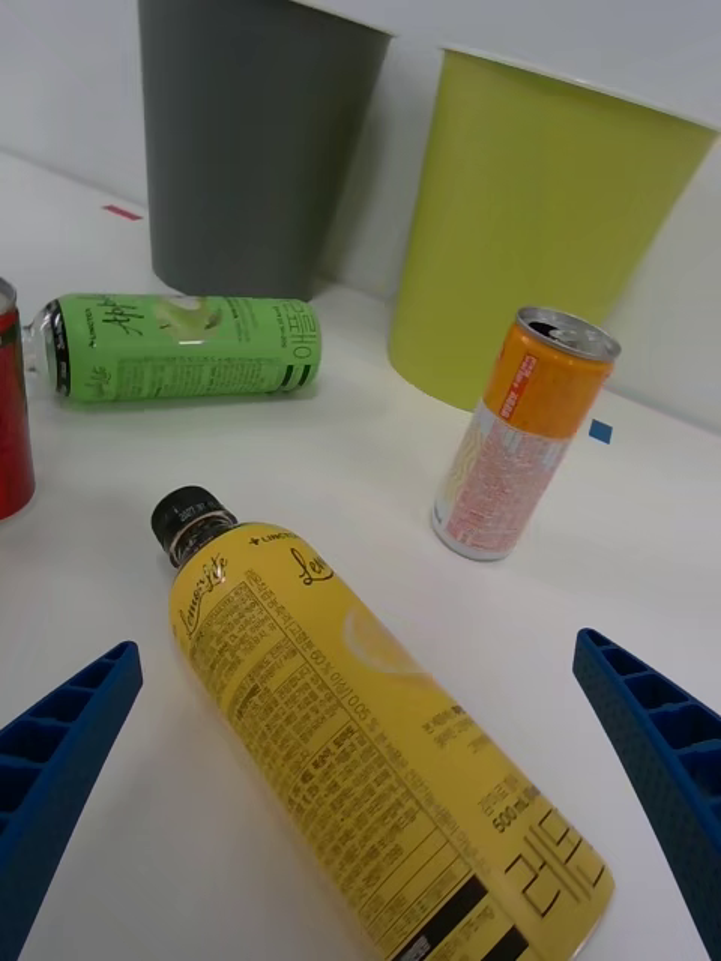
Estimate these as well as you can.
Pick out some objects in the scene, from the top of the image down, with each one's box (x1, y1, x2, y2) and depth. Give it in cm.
1. gray trash bin: [138, 0, 389, 299], 42.2 cm
2. yellow-green trash bin: [389, 50, 716, 408], 37.1 cm
3. green bottle: [27, 294, 321, 402], 32.4 cm
4. orange can: [433, 306, 620, 560], 26.3 cm
5. yellow bottle: [152, 488, 613, 961], 15.2 cm

